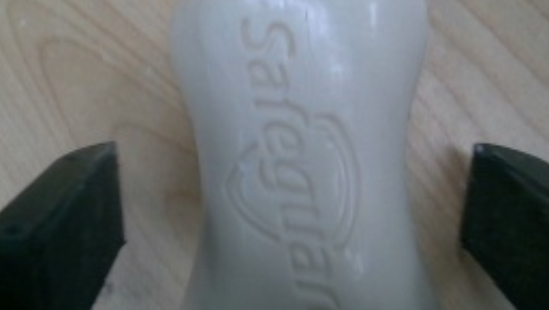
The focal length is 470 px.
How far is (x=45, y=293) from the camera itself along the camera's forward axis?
0.06 meters

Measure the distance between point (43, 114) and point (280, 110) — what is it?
7.0cm

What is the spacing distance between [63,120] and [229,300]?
6.7 cm

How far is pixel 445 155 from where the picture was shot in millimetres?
106

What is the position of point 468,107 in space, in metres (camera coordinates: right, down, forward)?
(0.044, -0.011, 0.106)

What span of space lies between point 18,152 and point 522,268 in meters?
0.11

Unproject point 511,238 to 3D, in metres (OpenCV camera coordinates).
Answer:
(0.039, 0.014, 0.077)

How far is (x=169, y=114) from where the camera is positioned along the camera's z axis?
0.369ft

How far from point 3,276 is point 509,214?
0.08 meters

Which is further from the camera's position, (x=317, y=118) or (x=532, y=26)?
(x=532, y=26)

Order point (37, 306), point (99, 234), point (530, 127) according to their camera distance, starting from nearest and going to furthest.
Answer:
point (37, 306) → point (99, 234) → point (530, 127)

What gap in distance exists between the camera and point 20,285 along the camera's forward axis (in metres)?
0.06

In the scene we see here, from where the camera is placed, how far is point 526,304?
0.246 feet

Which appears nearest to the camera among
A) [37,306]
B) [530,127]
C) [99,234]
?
[37,306]

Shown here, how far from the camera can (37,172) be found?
11.5 cm

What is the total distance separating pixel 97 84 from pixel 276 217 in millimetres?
64

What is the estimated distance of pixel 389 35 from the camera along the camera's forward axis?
84 millimetres

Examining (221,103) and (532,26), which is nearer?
(221,103)

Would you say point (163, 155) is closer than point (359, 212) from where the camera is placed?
No

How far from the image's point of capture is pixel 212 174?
8.3 cm

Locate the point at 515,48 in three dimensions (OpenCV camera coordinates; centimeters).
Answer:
(5.4, -2.4, 10.5)

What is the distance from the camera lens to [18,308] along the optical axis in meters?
0.06

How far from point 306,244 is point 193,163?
0.142 ft
